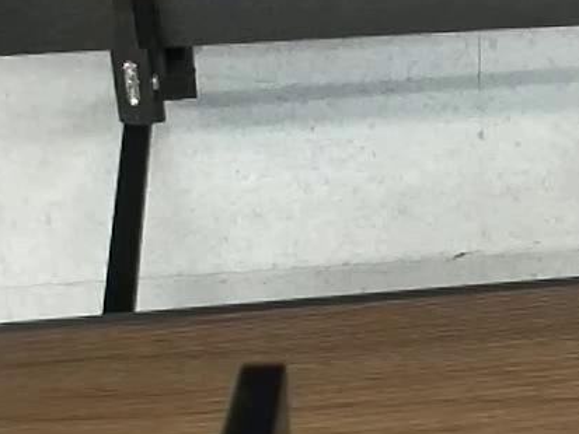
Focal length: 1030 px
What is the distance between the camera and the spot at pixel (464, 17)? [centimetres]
51.7

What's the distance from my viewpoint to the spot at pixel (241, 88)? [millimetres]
1277

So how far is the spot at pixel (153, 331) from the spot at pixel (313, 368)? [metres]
0.095

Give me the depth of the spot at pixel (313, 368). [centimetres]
60.4

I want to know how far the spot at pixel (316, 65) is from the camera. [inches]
49.5

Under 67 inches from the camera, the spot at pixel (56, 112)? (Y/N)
Y

